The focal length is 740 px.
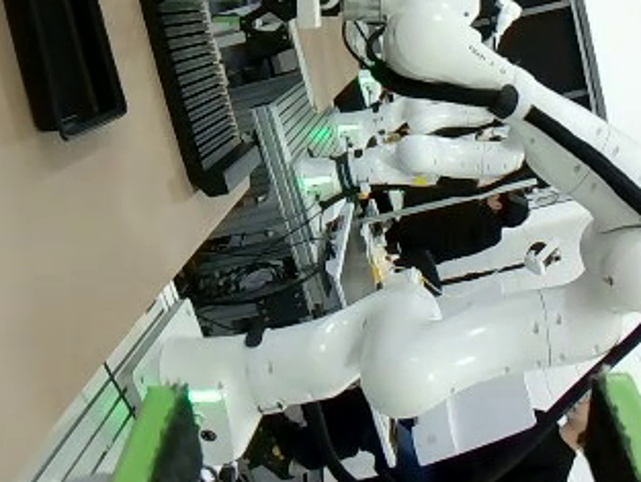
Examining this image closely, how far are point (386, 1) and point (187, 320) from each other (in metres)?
0.571

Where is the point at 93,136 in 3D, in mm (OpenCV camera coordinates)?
(-227, -99, 707)

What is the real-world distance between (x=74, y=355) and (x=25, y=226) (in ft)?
0.383

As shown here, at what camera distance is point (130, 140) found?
2.577 ft

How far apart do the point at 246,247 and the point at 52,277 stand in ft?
5.371

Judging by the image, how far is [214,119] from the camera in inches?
39.93

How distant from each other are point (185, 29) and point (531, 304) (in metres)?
0.582

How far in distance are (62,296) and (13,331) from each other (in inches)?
3.23

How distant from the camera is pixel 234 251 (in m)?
2.277

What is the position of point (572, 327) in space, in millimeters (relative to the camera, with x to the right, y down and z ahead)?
(314, 113, 893)

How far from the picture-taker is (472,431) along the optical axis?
90.09 inches

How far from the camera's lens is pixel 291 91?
83.58 inches

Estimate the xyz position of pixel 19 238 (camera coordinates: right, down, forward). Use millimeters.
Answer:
(-238, 2, 554)

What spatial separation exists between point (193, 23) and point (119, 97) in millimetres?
321

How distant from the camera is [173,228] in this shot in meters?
0.858

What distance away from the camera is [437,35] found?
0.875 metres

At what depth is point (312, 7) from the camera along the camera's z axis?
0.841 meters

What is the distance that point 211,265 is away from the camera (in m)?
2.370
